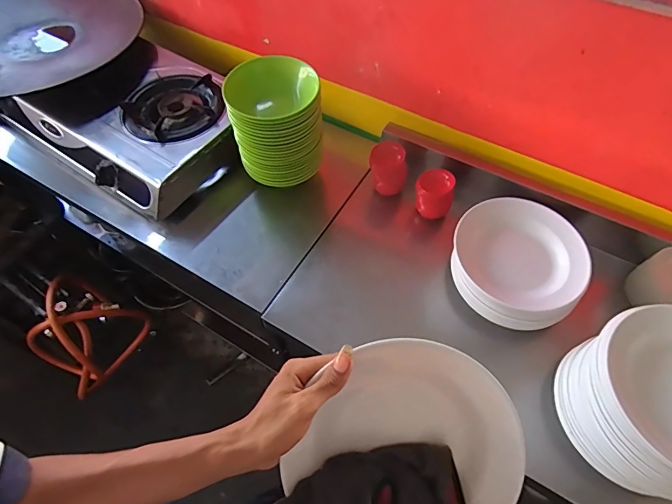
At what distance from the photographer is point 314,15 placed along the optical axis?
98.2 centimetres

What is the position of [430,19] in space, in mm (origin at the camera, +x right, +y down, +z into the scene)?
(171, -420, 744)

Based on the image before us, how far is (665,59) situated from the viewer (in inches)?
24.45

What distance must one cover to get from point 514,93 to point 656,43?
217mm

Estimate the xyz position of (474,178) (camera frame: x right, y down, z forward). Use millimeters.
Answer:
(322, -171, 967)

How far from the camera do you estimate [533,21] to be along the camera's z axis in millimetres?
662

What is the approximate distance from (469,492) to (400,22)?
77.1cm

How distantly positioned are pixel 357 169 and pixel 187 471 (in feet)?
3.117

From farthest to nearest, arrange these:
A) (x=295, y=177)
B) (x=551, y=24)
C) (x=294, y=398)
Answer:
(x=295, y=177), (x=551, y=24), (x=294, y=398)

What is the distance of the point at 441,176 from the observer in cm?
82.8

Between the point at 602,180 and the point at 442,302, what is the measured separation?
40.6 centimetres

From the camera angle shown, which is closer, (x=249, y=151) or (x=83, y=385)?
(x=249, y=151)

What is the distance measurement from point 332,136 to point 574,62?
1.852 feet

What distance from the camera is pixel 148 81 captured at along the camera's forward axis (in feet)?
3.299

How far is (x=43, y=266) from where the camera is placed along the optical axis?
3.799 feet

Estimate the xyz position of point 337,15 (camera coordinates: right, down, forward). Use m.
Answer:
(0.002, -0.511, 0.891)

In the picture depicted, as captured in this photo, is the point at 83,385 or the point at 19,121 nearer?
the point at 19,121

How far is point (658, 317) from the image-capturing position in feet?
1.877

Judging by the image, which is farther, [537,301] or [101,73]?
[101,73]

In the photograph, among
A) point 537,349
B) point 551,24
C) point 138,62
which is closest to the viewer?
point 551,24

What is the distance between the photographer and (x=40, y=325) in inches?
38.81

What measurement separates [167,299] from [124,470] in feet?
3.825

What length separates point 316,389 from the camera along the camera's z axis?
0.359 m
